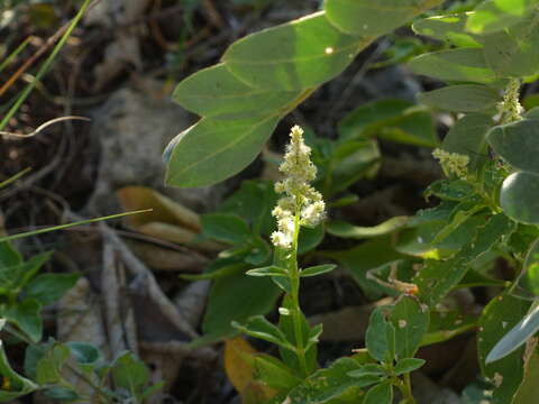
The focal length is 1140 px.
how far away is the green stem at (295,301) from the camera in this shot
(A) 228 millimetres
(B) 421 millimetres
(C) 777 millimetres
B
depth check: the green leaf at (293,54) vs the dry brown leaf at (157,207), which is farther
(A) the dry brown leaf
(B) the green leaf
A
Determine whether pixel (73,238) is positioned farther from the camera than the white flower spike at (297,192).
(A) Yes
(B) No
A
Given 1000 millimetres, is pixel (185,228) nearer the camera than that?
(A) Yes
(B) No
A
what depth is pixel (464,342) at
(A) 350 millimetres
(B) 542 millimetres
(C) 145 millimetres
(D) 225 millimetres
B
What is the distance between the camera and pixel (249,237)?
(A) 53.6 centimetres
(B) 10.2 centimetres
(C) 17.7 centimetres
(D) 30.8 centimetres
A
